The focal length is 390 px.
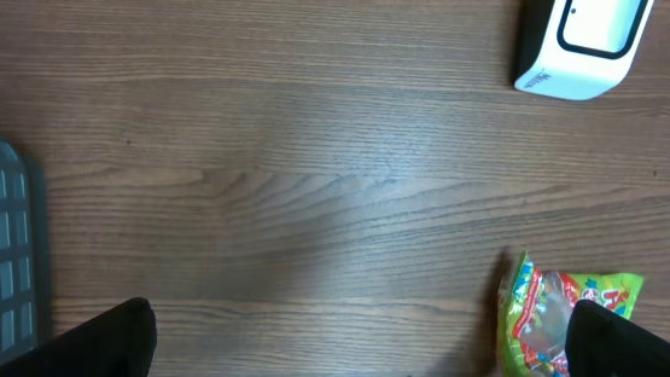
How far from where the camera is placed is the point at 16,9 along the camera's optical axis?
1.229 feet

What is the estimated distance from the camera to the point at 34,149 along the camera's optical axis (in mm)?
373

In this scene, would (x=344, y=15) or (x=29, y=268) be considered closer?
(x=29, y=268)

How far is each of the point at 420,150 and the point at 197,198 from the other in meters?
0.224

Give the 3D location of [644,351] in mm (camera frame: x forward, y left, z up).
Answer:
(64, -53, -28)

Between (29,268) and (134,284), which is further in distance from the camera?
(134,284)

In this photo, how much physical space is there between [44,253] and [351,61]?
337mm

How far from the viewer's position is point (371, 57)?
0.392m

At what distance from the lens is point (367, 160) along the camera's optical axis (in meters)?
0.391

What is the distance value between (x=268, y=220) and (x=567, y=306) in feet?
1.017

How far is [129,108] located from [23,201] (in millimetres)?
115

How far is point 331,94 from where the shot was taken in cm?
39.0

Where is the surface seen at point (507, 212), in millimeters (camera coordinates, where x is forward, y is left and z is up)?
(398, -180, -25)

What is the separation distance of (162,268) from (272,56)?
9.02 inches

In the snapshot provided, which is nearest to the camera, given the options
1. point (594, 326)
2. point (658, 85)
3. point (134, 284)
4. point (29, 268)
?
point (594, 326)

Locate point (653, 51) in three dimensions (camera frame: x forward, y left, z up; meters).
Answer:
(0.410, -0.354, 0.152)

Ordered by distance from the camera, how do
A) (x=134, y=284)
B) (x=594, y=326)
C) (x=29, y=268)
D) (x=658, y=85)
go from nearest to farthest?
(x=594, y=326) → (x=29, y=268) → (x=134, y=284) → (x=658, y=85)

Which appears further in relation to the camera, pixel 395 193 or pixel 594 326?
pixel 395 193

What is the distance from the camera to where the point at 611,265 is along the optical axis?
1.326 ft

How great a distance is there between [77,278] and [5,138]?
144mm

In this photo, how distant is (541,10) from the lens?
359mm

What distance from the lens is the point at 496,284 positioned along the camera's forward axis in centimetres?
39.7

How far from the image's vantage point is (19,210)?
32.2 centimetres
